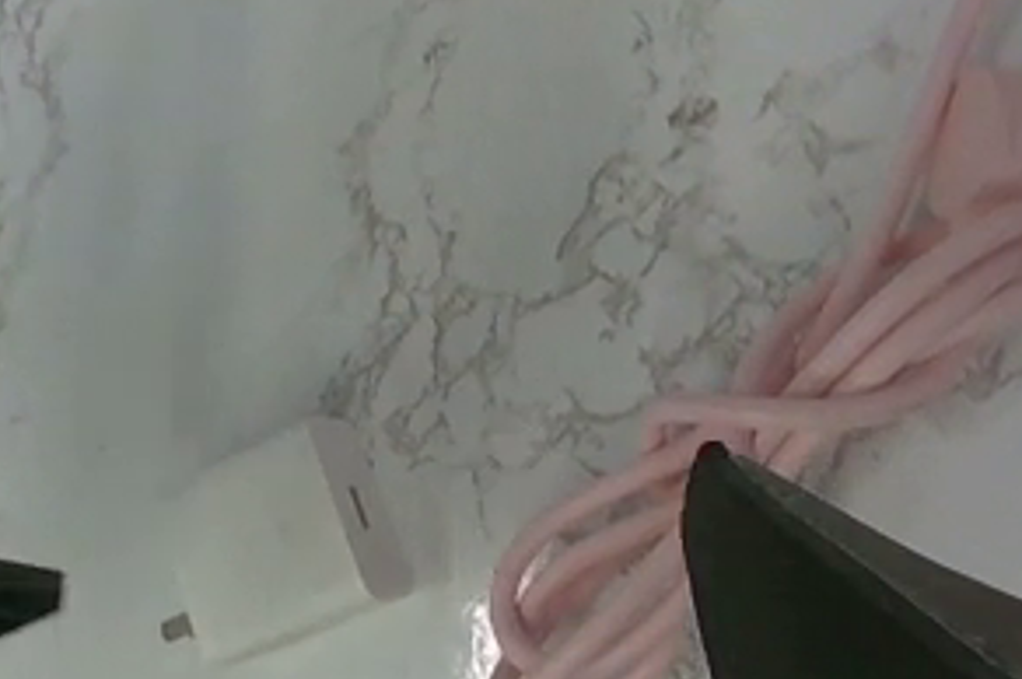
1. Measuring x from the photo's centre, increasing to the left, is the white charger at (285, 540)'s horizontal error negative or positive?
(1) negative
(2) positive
2
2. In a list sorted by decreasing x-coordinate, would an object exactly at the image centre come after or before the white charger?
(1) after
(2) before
2
